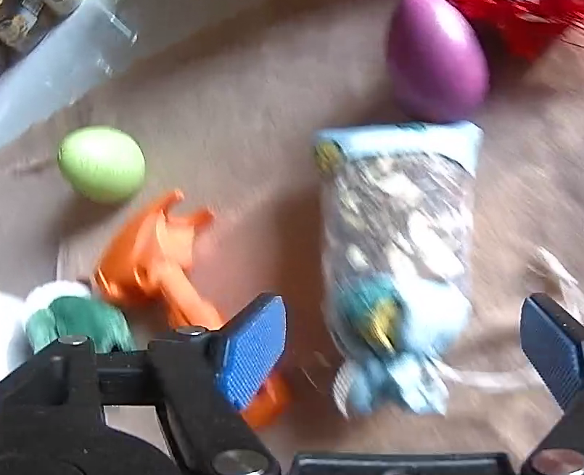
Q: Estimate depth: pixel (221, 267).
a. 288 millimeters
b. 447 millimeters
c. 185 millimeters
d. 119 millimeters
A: a
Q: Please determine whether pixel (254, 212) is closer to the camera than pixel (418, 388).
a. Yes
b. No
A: b
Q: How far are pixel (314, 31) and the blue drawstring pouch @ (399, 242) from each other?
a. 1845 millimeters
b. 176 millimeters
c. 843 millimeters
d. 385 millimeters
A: b
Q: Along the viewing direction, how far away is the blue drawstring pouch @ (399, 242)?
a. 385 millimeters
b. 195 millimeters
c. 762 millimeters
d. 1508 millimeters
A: b
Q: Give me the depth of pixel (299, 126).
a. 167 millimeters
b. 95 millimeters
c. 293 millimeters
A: c
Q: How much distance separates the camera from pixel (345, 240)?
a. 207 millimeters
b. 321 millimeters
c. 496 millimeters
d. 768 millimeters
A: a
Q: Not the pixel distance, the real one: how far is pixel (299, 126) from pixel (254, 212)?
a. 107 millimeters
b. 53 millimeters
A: b
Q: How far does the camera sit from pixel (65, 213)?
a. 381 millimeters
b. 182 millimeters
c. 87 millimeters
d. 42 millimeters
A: a
